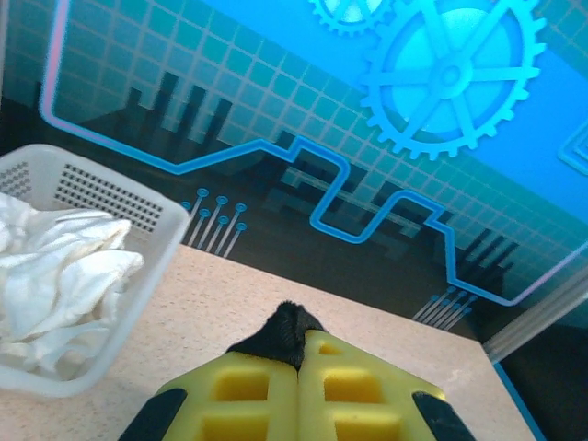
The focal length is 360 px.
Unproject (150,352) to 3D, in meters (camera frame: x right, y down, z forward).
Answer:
(-0.201, 0.184, 0.498)

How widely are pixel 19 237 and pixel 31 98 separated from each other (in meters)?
0.21

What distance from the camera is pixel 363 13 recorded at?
49.6cm

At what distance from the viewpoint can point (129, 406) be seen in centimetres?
43.3

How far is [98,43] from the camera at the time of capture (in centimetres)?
48.7

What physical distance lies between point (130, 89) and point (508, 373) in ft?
3.54

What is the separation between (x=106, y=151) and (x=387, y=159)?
18.64 inches

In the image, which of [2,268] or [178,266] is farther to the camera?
[178,266]

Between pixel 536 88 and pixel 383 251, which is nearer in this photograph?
pixel 536 88

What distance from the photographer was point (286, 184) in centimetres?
64.3

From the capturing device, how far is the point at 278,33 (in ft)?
1.65

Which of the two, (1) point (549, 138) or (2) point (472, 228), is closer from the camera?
(1) point (549, 138)

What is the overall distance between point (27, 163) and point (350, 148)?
50.3 cm

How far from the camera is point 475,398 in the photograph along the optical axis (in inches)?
30.75

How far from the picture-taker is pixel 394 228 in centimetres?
72.2

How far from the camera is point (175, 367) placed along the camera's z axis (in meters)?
0.50

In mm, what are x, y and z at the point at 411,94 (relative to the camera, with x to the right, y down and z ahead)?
(188, -201, 569)

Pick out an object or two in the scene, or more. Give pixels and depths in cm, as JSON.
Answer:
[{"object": "basket", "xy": [137, 198], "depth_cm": 59.2}, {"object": "t-shirt", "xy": [288, 326], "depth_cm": 8.3}]
